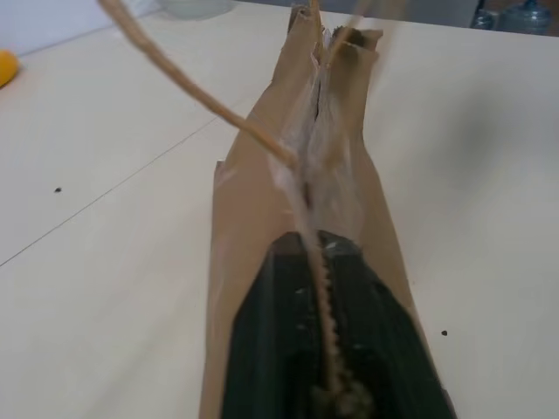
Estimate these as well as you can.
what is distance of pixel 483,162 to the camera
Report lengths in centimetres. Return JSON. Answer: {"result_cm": 28.6}
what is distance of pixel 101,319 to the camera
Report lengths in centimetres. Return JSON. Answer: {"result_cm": 20.0}
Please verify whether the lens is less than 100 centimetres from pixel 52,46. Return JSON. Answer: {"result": true}
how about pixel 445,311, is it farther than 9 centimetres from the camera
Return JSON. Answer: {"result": true}
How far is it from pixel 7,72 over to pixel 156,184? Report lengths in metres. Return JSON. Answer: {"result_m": 0.365}
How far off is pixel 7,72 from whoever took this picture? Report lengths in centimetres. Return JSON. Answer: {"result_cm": 46.6}
